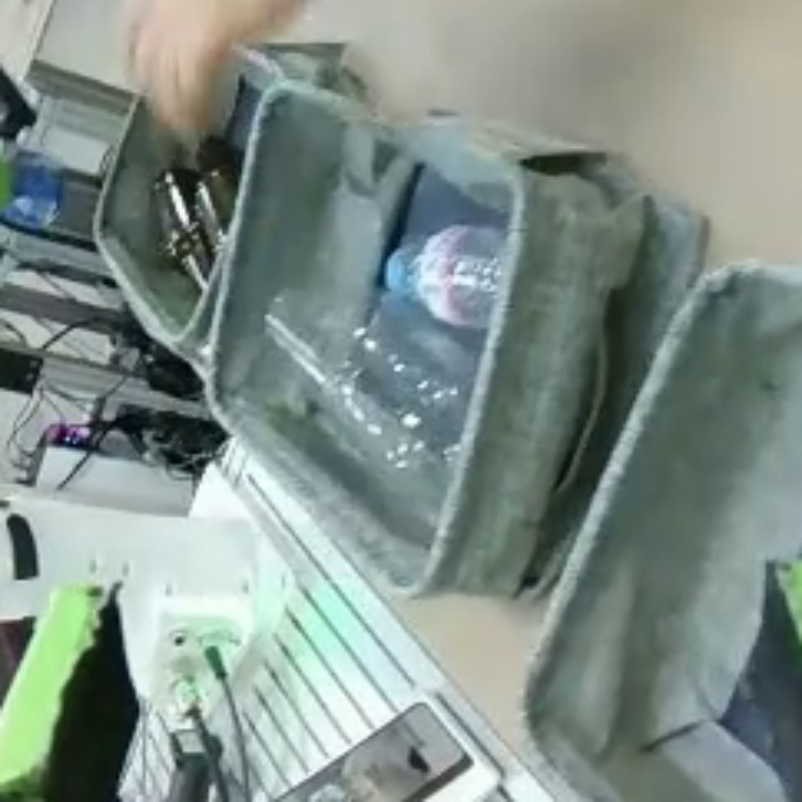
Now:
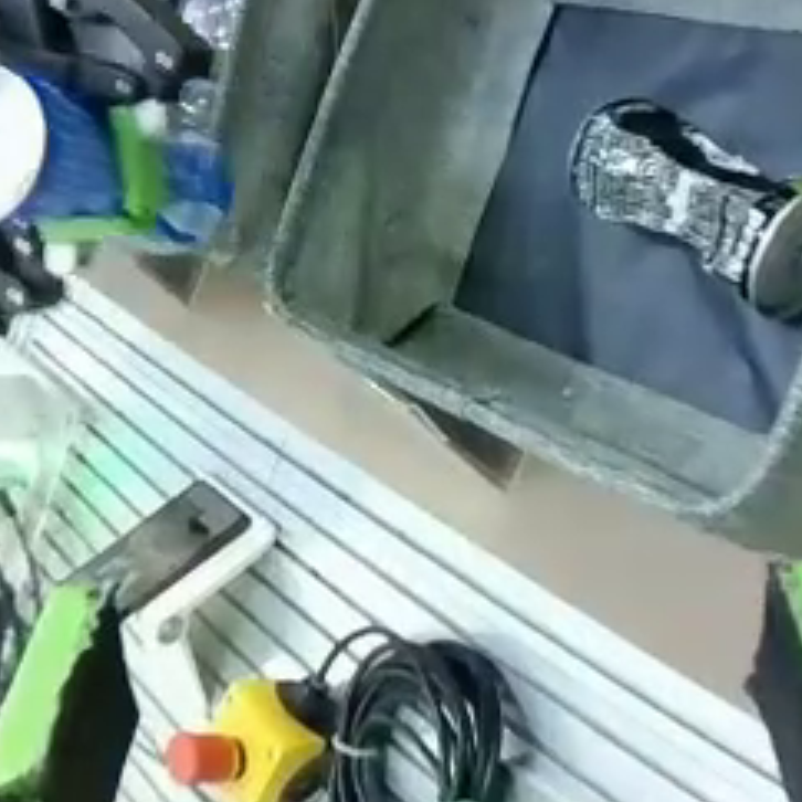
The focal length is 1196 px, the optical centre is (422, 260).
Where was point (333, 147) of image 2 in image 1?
[602, 557]
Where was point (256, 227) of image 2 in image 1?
[502, 571]
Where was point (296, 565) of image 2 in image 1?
out of view
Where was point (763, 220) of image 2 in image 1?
out of view
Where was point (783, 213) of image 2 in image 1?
out of view
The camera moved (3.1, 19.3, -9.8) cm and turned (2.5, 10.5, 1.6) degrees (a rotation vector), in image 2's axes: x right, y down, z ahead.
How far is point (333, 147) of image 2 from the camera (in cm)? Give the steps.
Same point in image 1: (602, 557)
Lens distortion: too large to triangulate
Estimated depth ≈ 56.5 cm
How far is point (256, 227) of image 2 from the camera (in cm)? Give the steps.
Same point in image 1: (502, 571)
Lens distortion: small
Corrected for the turn = (502, 571) rotated by (-2.5, -10.5, -1.6) degrees = (291, 630)
Parallax in y = 630 − 227 = 403 px
Pixels from centre = 630 − 260 = 370 px
Depth = (focal length × move down − pixels from centre × move ahead) ÷ parallax = (1196 × 19.3 − 370 × (-9.8)) ÷ 403 = (23082.8 − (-3626)) ÷ 403 = 26708.8 ÷ 403 = 66.3 cm
